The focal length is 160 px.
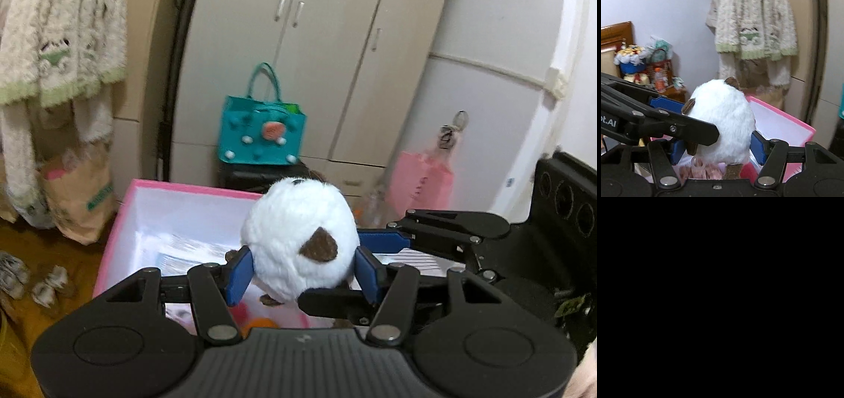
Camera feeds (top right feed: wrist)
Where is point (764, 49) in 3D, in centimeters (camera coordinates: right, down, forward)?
(26.6, -30.6, 97.0)

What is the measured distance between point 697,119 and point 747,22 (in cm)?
88.9

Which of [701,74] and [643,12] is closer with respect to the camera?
[643,12]

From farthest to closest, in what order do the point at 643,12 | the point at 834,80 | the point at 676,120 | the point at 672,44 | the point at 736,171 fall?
the point at 672,44 → the point at 643,12 → the point at 834,80 → the point at 736,171 → the point at 676,120

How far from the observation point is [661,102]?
174 mm

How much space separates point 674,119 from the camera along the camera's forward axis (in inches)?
4.54

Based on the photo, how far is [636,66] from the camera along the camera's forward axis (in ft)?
3.442

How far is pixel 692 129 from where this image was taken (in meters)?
0.122

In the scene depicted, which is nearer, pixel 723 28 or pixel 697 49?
pixel 723 28

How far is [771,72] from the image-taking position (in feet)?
4.036

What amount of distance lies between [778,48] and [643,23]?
106.2 centimetres

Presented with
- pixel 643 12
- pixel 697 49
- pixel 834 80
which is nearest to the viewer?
pixel 834 80

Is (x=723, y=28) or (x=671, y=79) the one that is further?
(x=671, y=79)

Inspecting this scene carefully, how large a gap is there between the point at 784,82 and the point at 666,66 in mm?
923

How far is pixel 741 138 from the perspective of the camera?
0.138m

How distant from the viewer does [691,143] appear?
0.445 feet

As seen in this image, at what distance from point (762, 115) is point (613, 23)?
4.246ft

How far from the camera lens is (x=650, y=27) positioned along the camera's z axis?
1178mm

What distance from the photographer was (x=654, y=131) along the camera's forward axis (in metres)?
0.102

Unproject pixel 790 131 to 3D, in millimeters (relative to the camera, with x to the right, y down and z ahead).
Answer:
(162, 80, 368)

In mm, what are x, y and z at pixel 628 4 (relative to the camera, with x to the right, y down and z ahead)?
(-748, -755, 998)

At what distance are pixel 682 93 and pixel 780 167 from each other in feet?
3.685

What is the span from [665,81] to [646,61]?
0.744 ft
